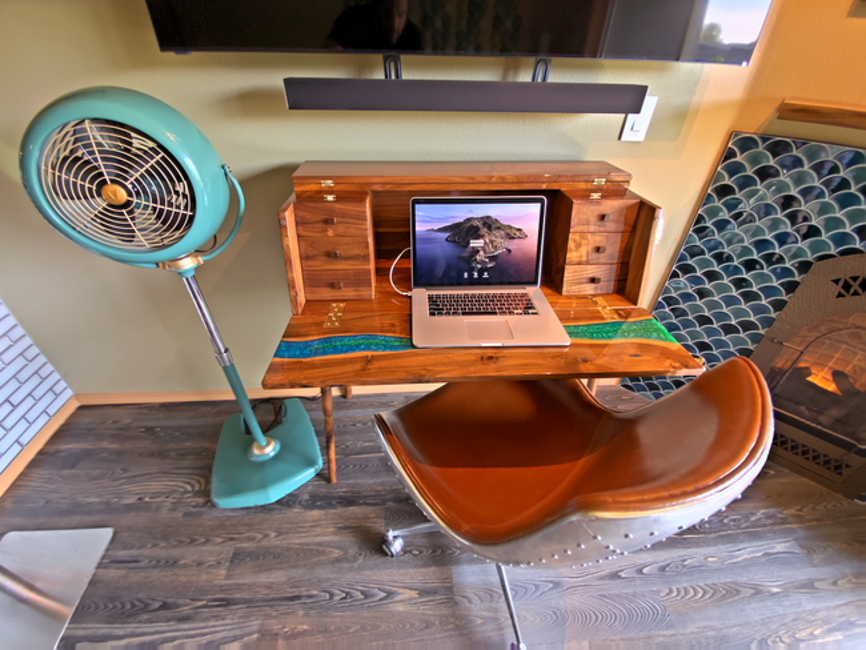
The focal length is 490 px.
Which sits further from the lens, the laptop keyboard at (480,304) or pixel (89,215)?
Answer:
Out of pixel (89,215) and the laptop keyboard at (480,304), the one further from the camera is the laptop keyboard at (480,304).
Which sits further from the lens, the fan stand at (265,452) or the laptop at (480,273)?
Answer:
Out of the laptop at (480,273) and the fan stand at (265,452), the one further from the camera is the fan stand.
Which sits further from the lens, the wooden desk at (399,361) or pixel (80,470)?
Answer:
Out of pixel (80,470) and the wooden desk at (399,361), the one further from the camera is pixel (80,470).
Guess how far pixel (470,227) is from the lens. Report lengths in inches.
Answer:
Seen from the camera, pixel (470,227) lies at a depth of 45.7 inches.
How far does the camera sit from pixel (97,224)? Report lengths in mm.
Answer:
From the lens, pixel (97,224) is about 942 millimeters away.
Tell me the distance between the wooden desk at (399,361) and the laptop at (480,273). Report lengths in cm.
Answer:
The wooden desk at (399,361) and the laptop at (480,273) sit about 33.1 centimeters from each other.
